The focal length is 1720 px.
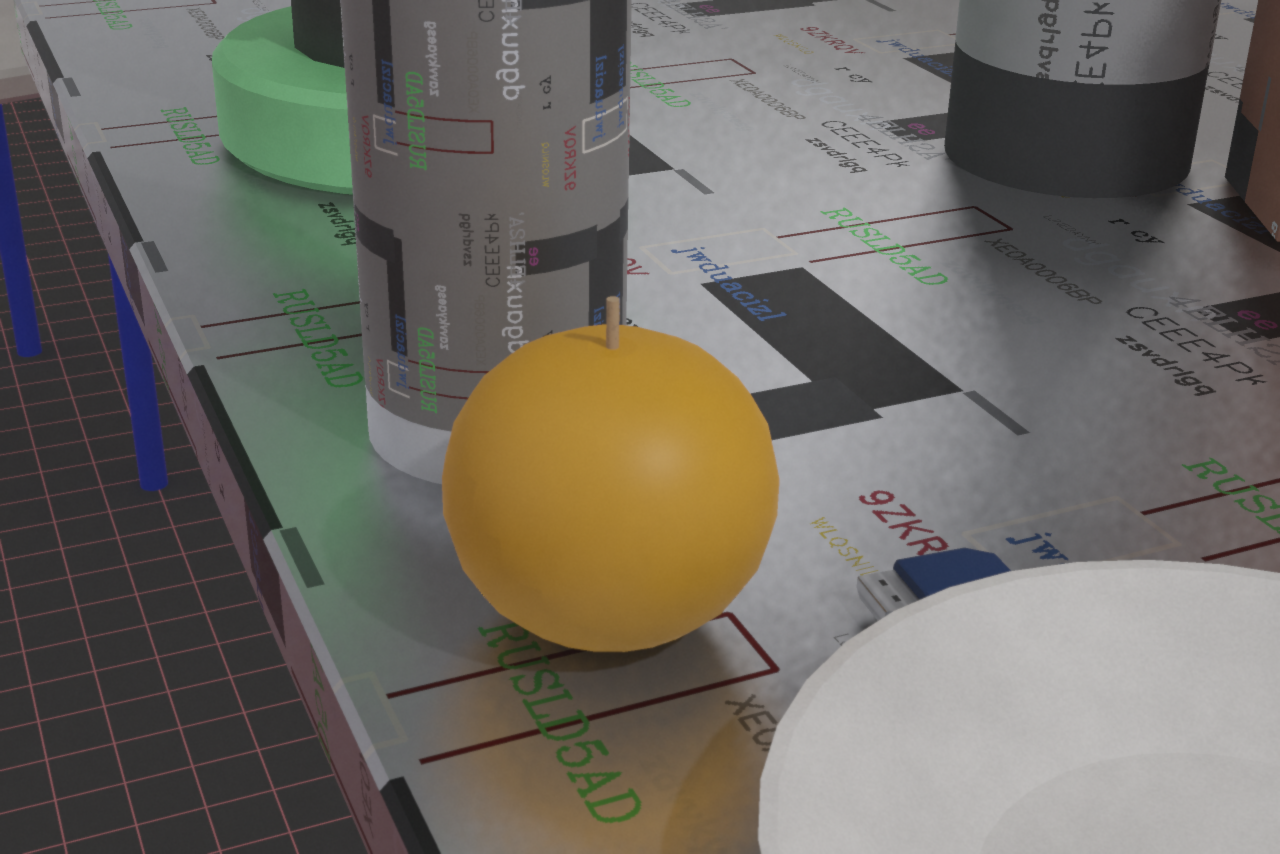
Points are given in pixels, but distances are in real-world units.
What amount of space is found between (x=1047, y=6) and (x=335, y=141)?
0.781ft

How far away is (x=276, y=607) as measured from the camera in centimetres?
39.2

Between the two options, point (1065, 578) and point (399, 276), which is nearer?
point (1065, 578)

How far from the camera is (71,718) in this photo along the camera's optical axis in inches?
57.12

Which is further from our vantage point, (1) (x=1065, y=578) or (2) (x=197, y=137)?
(2) (x=197, y=137)

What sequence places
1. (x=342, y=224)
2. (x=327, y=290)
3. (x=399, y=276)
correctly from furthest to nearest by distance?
(x=342, y=224) > (x=327, y=290) > (x=399, y=276)

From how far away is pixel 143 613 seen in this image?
5.209ft

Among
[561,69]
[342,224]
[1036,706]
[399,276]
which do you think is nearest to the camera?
[1036,706]

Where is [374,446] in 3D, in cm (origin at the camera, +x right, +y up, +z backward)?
(-6.6, -0.5, -42.5)

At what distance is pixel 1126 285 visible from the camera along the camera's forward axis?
0.524m

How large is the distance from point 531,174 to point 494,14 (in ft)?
0.119

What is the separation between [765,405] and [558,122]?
0.111 m

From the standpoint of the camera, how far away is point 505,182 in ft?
1.225

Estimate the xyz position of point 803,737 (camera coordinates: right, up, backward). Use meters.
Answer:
(0.028, -0.053, -0.295)

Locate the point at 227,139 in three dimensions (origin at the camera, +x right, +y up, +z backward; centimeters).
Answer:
(-14.4, 10.1, -60.2)

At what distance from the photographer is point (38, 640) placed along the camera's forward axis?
1.548 metres

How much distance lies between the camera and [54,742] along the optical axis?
142.3cm

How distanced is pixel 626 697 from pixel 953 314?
20.7cm

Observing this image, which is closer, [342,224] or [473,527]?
[473,527]

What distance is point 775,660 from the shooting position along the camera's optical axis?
352 millimetres

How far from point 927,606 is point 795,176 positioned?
0.300 m

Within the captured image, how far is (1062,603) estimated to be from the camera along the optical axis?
0.336 metres

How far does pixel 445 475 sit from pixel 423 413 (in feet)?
0.215
